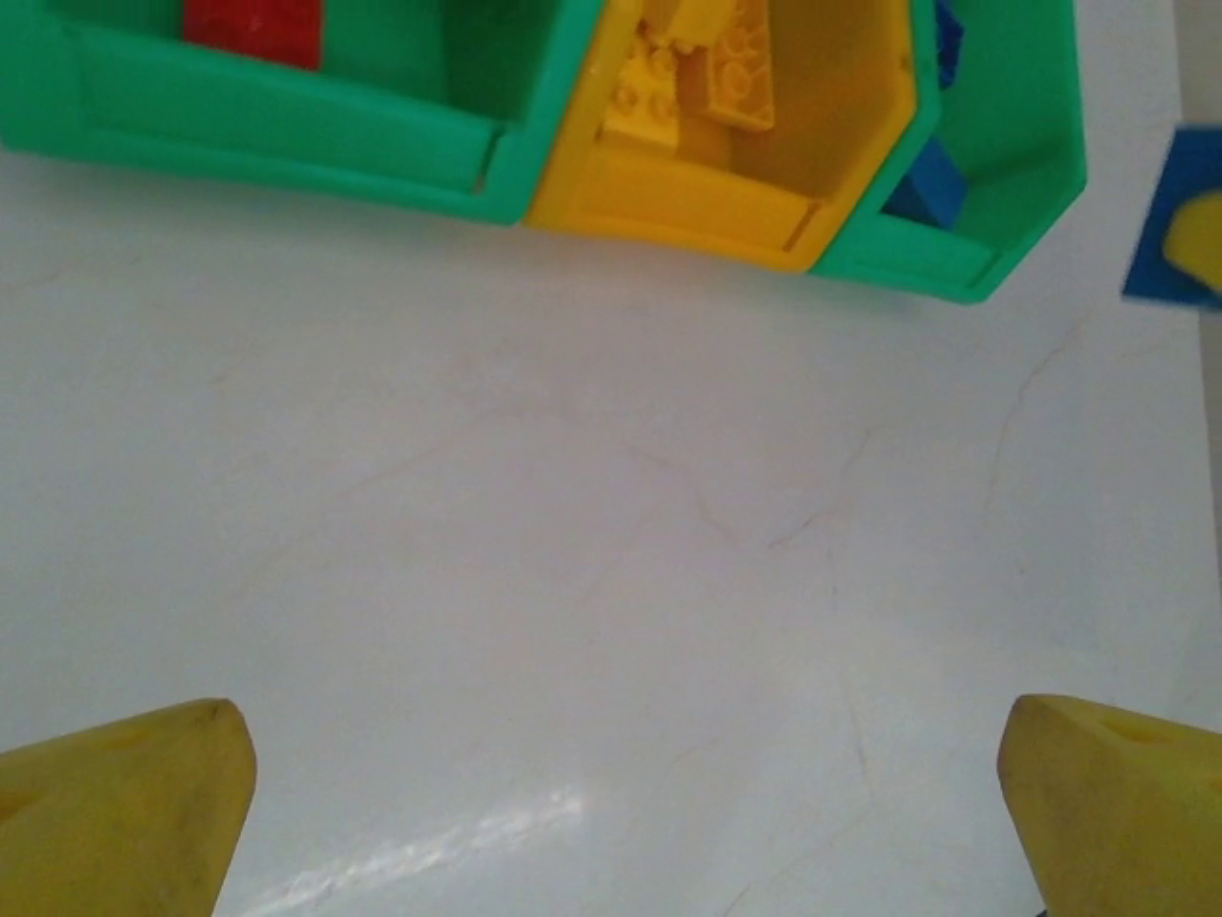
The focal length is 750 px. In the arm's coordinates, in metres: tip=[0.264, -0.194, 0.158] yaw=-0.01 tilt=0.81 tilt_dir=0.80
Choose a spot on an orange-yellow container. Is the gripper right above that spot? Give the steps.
Orange-yellow container: at (736, 138)
Spot straight below the gripper: (327, 629)
Gap right in the picture ≈ 0.148 m
Gap up in the picture ≈ 0.182 m
Picture right, in the arm's axes = (cos(yaw), sin(yaw)) = (cos(-0.01), sin(-0.01)) = (1.000, -0.010)
Picture up, in the arm's axes = (-sin(yaw), cos(yaw)) = (0.010, 1.000)
Move = gap right * picture right + gap up * picture up = 0.148 * (1.000, -0.010) + 0.182 * (0.010, 1.000) = (0.150, 0.181) m
New position = tip + move = (0.264, -0.194) + (0.150, 0.181) = (0.414, -0.013) m
Length of the move = sqrt(0.150^2 + 0.181^2) = 0.235 m
Lined up (within 0.02 m)? 0.235 >= 0.02, so no
